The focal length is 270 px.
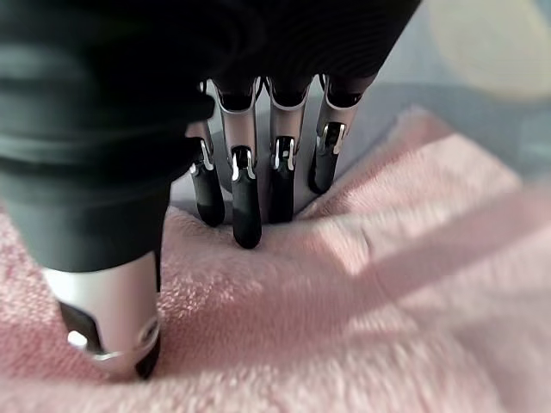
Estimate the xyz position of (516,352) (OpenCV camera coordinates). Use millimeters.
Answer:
(116, 61, 122)

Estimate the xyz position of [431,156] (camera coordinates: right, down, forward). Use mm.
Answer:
(112, -42, 180)

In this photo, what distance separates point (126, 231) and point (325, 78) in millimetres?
107

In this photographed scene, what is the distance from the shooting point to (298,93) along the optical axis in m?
0.113

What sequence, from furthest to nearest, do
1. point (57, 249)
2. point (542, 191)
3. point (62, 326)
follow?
point (542, 191) → point (62, 326) → point (57, 249)

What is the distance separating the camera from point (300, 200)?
0.537ft

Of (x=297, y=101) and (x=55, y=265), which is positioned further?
(x=297, y=101)

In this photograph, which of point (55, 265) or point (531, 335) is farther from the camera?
point (531, 335)

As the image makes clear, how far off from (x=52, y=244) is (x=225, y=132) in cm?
8.2

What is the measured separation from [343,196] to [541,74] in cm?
16.5

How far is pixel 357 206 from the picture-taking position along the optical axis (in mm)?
163

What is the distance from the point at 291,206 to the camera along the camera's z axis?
15.1cm

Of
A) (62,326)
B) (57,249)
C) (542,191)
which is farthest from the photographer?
(542,191)

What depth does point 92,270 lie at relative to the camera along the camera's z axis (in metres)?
0.064

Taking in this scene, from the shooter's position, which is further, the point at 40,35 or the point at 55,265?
the point at 55,265

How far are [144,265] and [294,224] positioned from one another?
0.095 m

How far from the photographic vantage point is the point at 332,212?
16.2 centimetres

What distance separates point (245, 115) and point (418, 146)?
125mm

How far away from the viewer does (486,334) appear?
12.6 centimetres

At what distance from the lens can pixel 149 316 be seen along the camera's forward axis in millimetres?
83

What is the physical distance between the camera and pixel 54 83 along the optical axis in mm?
41

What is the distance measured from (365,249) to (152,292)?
11.0 cm

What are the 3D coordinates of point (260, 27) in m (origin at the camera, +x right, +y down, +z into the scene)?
(0.000, -0.042, 0.060)
